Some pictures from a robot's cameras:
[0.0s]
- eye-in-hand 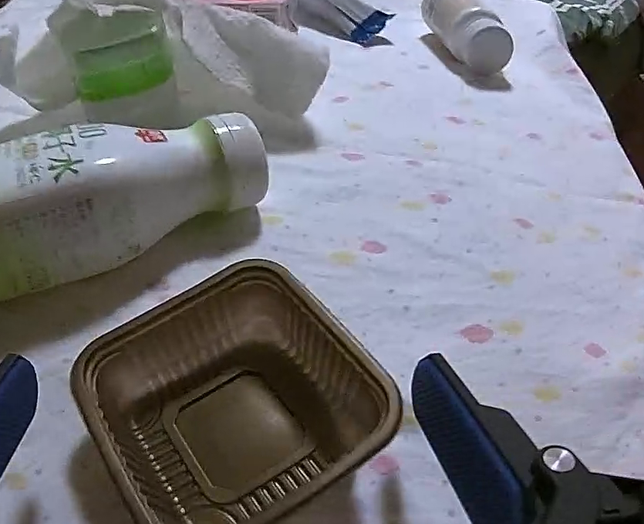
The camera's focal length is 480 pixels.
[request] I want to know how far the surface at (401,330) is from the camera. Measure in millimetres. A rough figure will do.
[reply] The depth is 162 mm.
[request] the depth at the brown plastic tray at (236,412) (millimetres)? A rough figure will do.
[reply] Close to 137 mm.
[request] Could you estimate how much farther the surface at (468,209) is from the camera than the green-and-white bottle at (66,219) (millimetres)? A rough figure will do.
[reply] Estimated 68 mm.
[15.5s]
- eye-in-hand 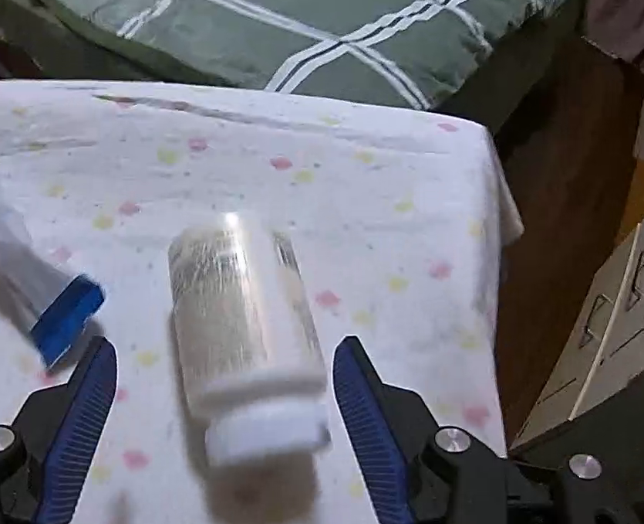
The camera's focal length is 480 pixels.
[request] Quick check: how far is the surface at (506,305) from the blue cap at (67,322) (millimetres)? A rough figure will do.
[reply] approx 1167 mm
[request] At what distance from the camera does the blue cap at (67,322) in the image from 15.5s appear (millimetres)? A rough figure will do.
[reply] Approximately 163 mm.
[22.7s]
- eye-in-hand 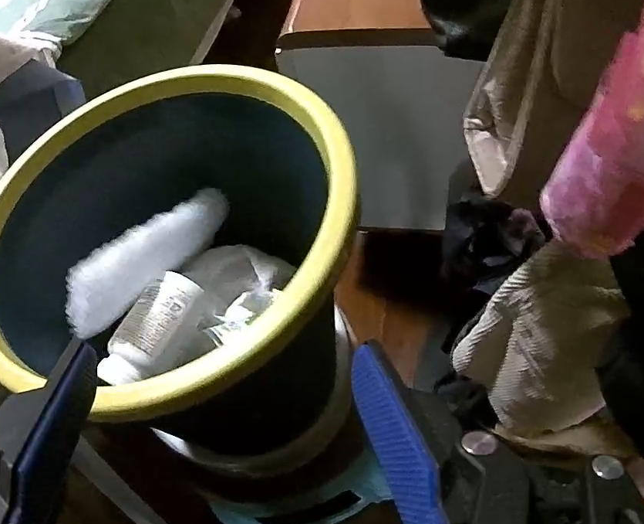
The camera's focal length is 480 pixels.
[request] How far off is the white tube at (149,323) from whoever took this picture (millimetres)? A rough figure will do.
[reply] 275 mm or so.
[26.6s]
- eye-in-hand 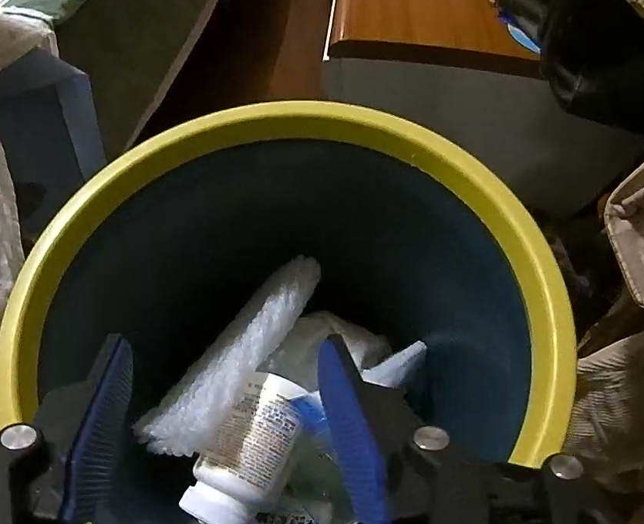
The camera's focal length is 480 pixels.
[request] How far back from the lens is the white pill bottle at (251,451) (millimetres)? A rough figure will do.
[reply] About 215 mm from the camera.
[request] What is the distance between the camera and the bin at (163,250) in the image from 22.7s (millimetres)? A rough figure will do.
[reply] The bin at (163,250) in the image from 22.7s sits about 309 mm away.
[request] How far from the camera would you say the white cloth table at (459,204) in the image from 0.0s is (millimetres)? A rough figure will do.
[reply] It's 209 mm away.
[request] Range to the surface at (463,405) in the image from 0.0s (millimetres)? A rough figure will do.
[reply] I'd say 94 mm.
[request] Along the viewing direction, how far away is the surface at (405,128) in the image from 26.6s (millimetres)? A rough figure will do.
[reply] 217 mm.
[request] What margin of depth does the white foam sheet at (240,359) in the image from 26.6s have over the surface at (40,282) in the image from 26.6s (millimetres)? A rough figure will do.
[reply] Roughly 56 mm.
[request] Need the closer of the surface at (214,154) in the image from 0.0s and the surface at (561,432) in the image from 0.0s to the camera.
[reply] The surface at (561,432) in the image from 0.0s, it seems.
